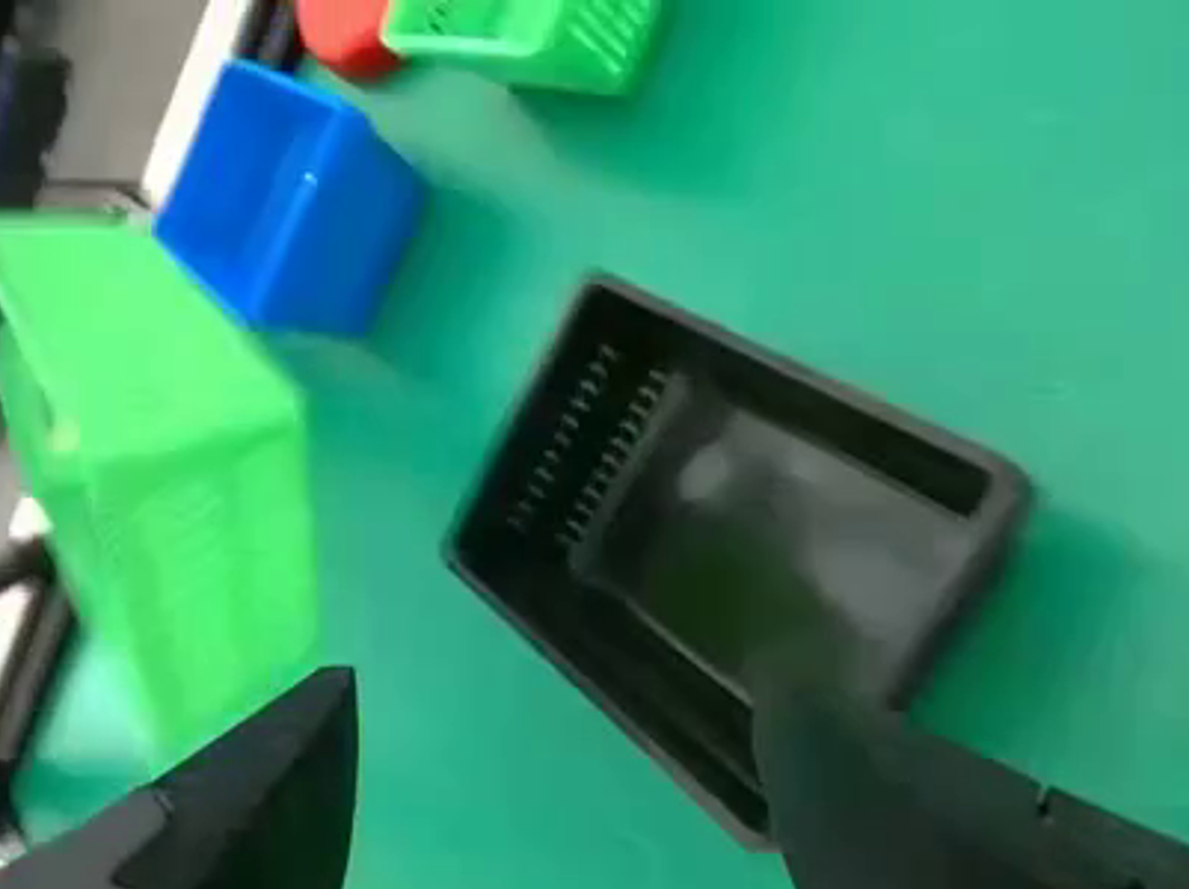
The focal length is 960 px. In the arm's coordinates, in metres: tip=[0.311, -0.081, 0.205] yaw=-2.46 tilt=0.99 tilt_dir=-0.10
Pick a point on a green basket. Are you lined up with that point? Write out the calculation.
Green basket: pixel (535, 42)
Going straight down, the gripper lands at: (1095, 760)
Offset right in the image: about -0.125 m
Offset up in the image: about 0.265 m
Image right, in the arm's axes = (cos(yaw), sin(yaw)) = (cos(-2.46), sin(-2.46)) = (-0.777, -0.630)
Image up, in the arm's axes = (-sin(yaw), cos(yaw)) = (0.630, -0.777)
Move = offset right * image right + offset up * image up = -0.125 * (-0.777, -0.630) + 0.265 * (0.630, -0.777) = (0.264, -0.127) m
Goal = tip + move = (0.311, -0.081) + (0.264, -0.127) = (0.575, -0.208) m
Length of the move = sqrt(0.264^2 + (-0.127)^2) = 0.293 m
Lined up (within 0.02 m)? 0.293 >= 0.02, so no
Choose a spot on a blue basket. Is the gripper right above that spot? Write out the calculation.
Blue basket: pixel (277, 271)
Going straight down, the gripper lands at: (1095, 760)
Offset right in the image: about -0.283 m
Offset up in the image: about 0.234 m
Image right, in the arm's axes = (cos(yaw), sin(yaw)) = (cos(-2.46), sin(-2.46)) = (-0.777, -0.630)
Image up, in the arm's axes = (-sin(yaw), cos(yaw)) = (0.630, -0.777)
Move = offset right * image right + offset up * image up = -0.283 * (-0.777, -0.630) + 0.234 * (0.630, -0.777) = (0.367, -0.004) m
Goal = tip + move = (0.311, -0.081) + (0.367, -0.004) = (0.678, -0.085) m
Length of the move = sqrt(0.367^2 + (-0.004)^2) = 0.367 m
Lined up (within 0.02 m)? 0.367 >= 0.02, so no
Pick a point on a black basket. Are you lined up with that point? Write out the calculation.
Black basket: pixel (733, 528)
Going straight down, the gripper lands at: (1095, 760)
Offset right in the image: about -0.094 m
Offset up in the image: about 0.080 m
Image right, in the arm's axes = (cos(yaw), sin(yaw)) = (cos(-2.46), sin(-2.46)) = (-0.777, -0.630)
Image up, in the arm's axes = (-sin(yaw), cos(yaw)) = (0.630, -0.777)
Move = offset right * image right + offset up * image up = -0.094 * (-0.777, -0.630) + 0.080 * (0.630, -0.777) = (0.123, -0.003) m
Goal = tip + move = (0.311, -0.081) + (0.123, -0.003) = (0.434, -0.084) m
Length of the move = sqrt(0.123^2 + (-0.003)^2) = 0.123 m
Lined up (within 0.02 m)? 0.123 >= 0.02, so no
